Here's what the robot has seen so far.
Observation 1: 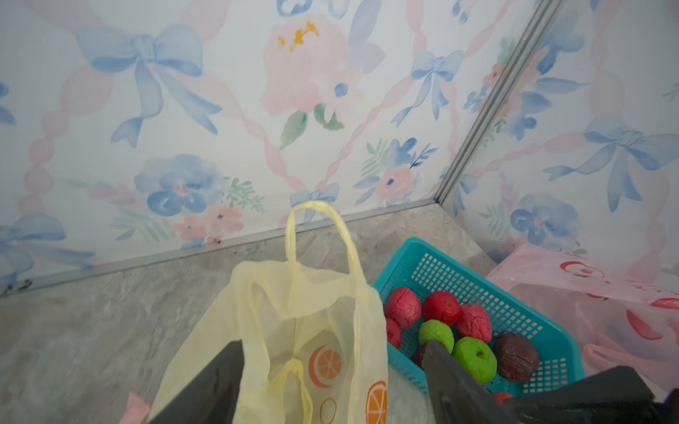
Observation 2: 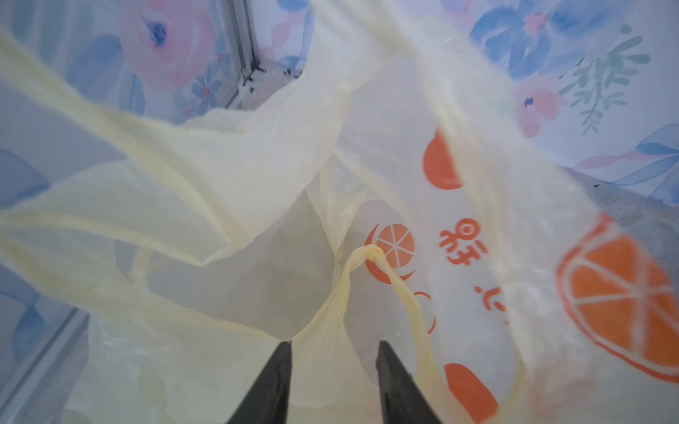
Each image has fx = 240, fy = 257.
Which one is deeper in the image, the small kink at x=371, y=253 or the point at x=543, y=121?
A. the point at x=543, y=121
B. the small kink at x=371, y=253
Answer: A. the point at x=543, y=121
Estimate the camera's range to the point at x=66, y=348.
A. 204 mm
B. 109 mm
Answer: A. 204 mm
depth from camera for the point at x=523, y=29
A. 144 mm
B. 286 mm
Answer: B. 286 mm
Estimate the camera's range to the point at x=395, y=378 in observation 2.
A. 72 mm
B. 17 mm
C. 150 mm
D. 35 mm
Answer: A. 72 mm
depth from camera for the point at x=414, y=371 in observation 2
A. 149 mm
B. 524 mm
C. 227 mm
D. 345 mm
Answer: C. 227 mm
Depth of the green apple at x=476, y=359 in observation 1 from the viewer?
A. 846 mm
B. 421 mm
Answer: B. 421 mm
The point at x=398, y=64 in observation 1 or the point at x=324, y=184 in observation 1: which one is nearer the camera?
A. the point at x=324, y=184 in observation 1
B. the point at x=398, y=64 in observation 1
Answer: B. the point at x=398, y=64 in observation 1
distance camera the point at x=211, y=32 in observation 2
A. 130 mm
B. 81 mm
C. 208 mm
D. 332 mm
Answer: D. 332 mm
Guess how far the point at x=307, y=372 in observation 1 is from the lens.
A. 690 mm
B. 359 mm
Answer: B. 359 mm
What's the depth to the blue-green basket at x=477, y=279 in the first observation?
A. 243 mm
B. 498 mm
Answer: B. 498 mm
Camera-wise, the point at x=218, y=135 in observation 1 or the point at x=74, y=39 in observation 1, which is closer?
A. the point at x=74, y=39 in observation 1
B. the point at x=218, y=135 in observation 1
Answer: A. the point at x=74, y=39 in observation 1
